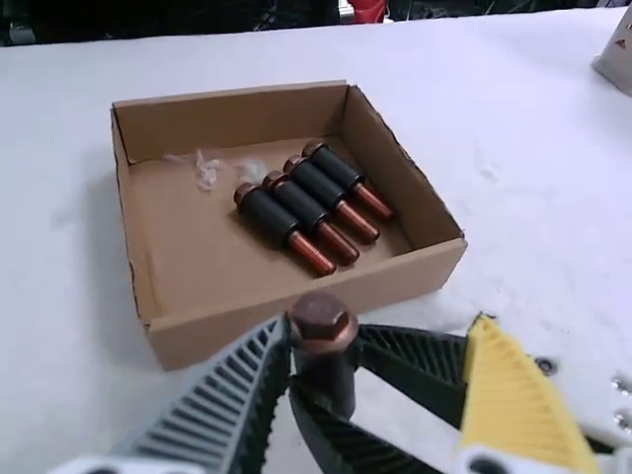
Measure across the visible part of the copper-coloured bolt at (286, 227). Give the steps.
Physical size ≈ 1.8 cm
Endpoints: (275, 242), (295, 218)
Size in the image = sqrt((295 - 275)^2 + (242 - 218)^2) = 31 px
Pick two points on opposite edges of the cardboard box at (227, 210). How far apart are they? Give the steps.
Physical size ≈ 16.3 cm
Endpoints: (126, 241), (408, 156)
Size in the image = sqrt((408 - 126)^2 + (241 - 156)^2) = 295 px
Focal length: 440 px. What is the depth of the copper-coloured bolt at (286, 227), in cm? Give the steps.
Depth = focal length * physical size / size in the image = 440 * 1.8 / 31 = 25.5 cm
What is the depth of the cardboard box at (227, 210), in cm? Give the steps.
Depth = focal length * physical size / size in the image = 440 * 16.3 / 295 = 24.3 cm
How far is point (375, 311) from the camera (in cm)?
24.3
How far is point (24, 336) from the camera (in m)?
0.214
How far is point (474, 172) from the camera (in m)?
0.332
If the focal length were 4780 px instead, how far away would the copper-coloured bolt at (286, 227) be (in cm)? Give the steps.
Depth = focal length * physical size / size in the image = 4780 * 1.8 / 31 = 277.5 cm
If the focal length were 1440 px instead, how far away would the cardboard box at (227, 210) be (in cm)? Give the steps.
Depth = focal length * physical size / size in the image = 1440 * 16.3 / 295 = 79.6 cm
